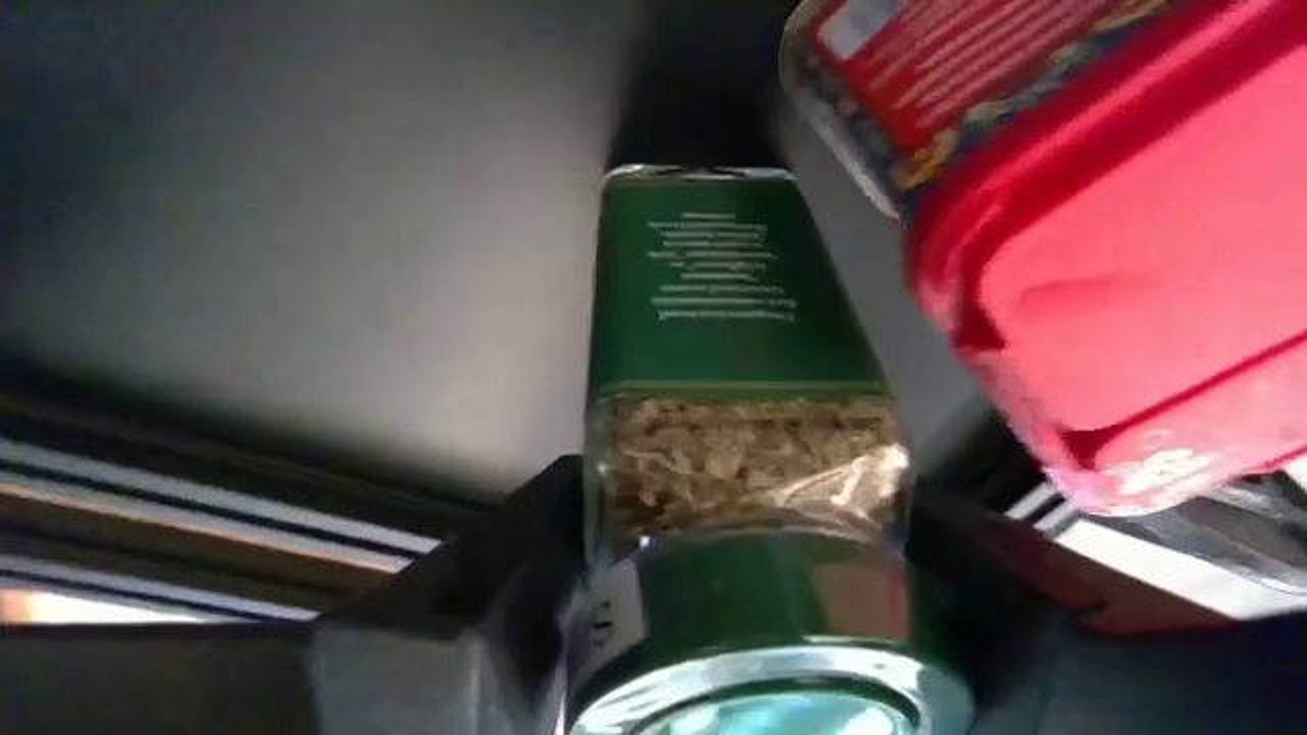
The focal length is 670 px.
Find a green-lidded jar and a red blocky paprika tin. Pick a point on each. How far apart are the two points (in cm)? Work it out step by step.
Green-lidded jar: at (756, 631), depth ≈ 6.1 cm
Red blocky paprika tin: at (1069, 131), depth ≈ 6.0 cm
Offset in the image plane ≈ 5.4 cm
Depth offset = 6.1 - 6.0 = 0.1 cm
Total distance = √(offset in the image plane² + depth offset²) = √(5.4² + 0.1²) = 5.4 cm
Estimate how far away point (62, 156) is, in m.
0.13
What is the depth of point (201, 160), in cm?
13.0
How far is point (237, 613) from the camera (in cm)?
20.9
